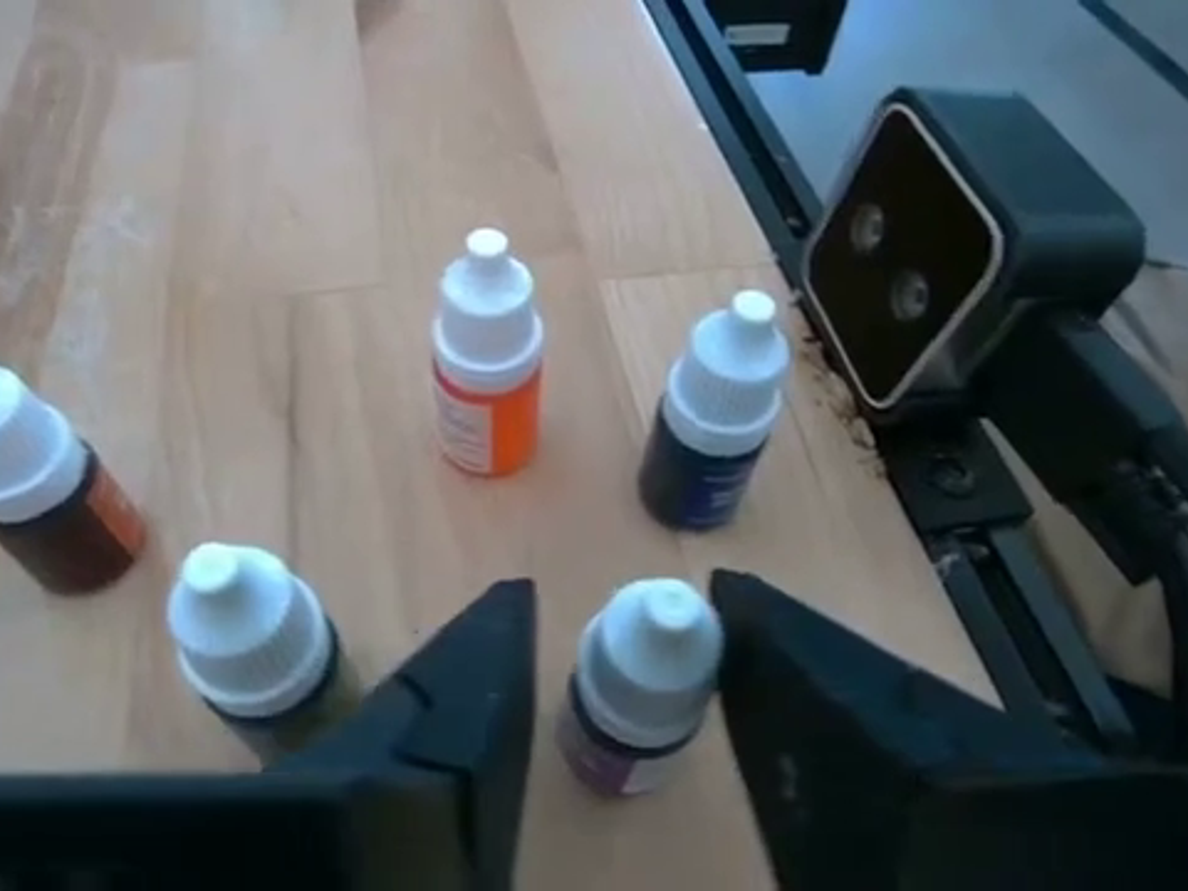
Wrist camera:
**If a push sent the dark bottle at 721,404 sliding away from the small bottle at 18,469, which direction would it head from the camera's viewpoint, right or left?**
Right.

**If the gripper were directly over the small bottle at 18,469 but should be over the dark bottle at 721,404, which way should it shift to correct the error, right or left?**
Right.

